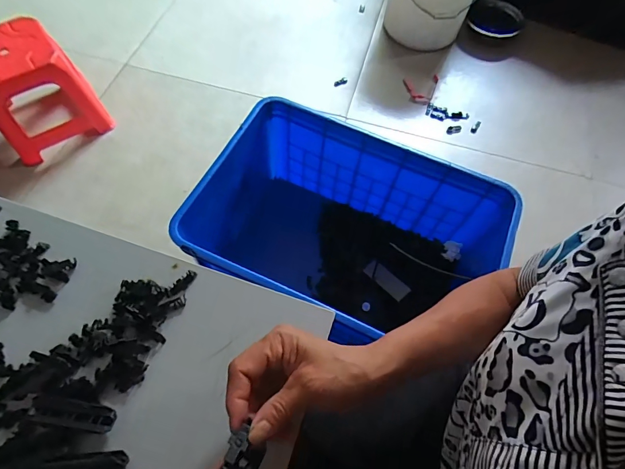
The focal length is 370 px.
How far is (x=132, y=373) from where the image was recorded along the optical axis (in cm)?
34.2

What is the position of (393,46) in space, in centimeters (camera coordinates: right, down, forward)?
(31.7, -73.7, 145.5)

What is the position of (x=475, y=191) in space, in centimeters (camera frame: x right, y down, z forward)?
(34.7, -9.1, 79.5)

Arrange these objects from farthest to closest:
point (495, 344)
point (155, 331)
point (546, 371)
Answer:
1. point (155, 331)
2. point (495, 344)
3. point (546, 371)

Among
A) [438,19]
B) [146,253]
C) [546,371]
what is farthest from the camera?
[438,19]

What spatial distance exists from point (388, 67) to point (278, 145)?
2.134 feet

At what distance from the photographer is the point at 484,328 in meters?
0.35

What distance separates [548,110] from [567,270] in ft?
4.33

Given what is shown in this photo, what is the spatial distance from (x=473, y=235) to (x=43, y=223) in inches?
33.73

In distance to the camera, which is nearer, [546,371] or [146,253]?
[546,371]

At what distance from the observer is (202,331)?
14.29 inches

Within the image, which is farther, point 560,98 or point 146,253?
point 560,98

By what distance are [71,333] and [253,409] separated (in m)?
0.20

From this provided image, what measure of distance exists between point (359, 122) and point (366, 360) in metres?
1.09

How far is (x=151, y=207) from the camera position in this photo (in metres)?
1.10

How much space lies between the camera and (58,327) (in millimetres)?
357

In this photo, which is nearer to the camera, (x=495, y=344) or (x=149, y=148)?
(x=495, y=344)

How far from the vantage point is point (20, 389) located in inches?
12.49

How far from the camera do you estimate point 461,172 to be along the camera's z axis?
77.2cm

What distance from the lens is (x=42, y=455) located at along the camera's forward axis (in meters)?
0.30

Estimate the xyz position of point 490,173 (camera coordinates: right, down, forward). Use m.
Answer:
(0.587, -0.201, 1.227)

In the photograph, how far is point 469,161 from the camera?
122.7 cm

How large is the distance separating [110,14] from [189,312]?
1604 mm
